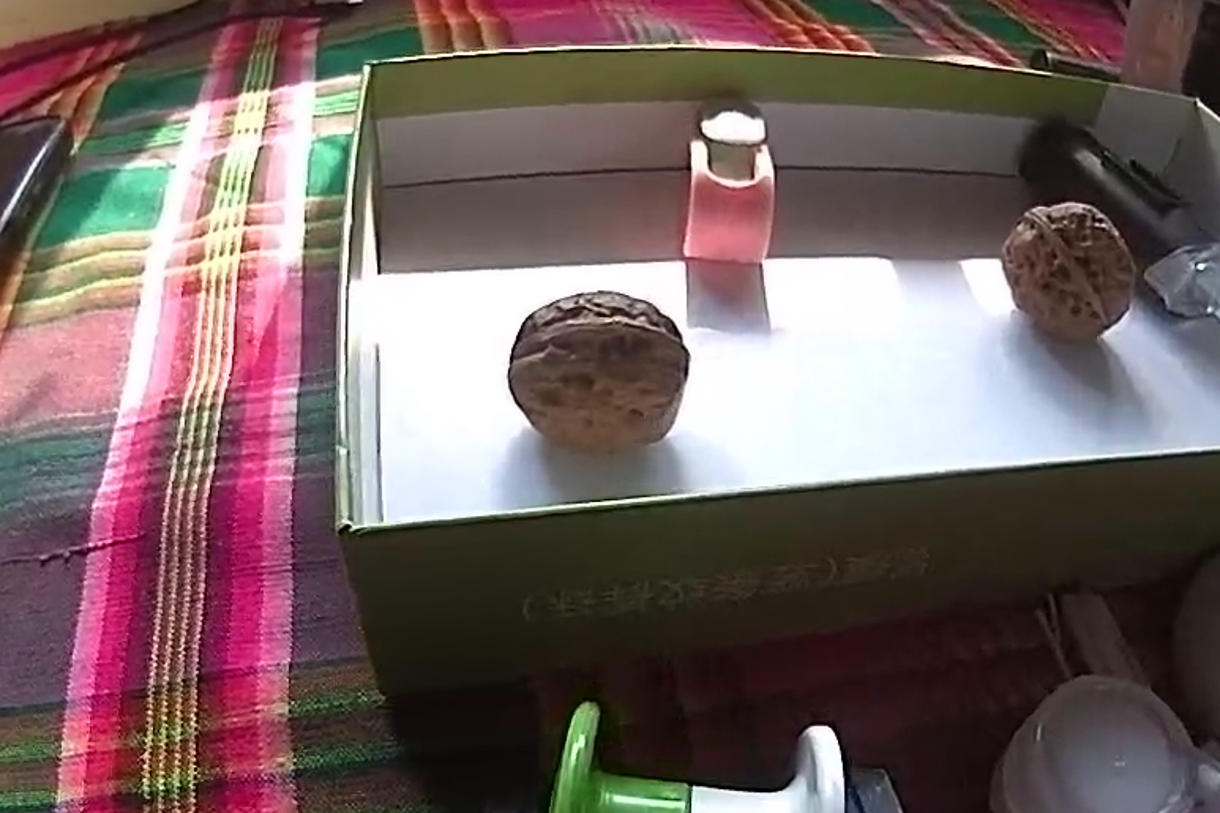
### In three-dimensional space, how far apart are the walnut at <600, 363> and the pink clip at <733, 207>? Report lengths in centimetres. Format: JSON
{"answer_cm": 6.5}

